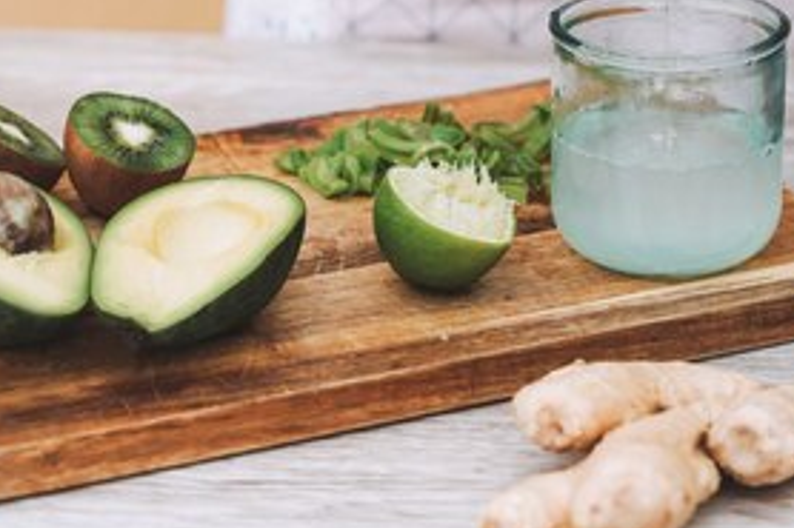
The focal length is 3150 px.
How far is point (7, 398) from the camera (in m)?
1.347
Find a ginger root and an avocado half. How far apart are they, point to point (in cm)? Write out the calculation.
Ginger root: at (666, 449), depth ≈ 127.7 cm
Avocado half: at (198, 258), depth ≈ 138.9 cm
Offset across the image ≈ 21.4 cm
Depth offset = 138.9 - 127.7 = 11.2 cm
Total distance = √(offset across the image² + depth offset²) = √(21.4² + 11.2²) = 24.2 cm
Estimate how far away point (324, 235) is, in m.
1.511
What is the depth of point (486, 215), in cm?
143.6
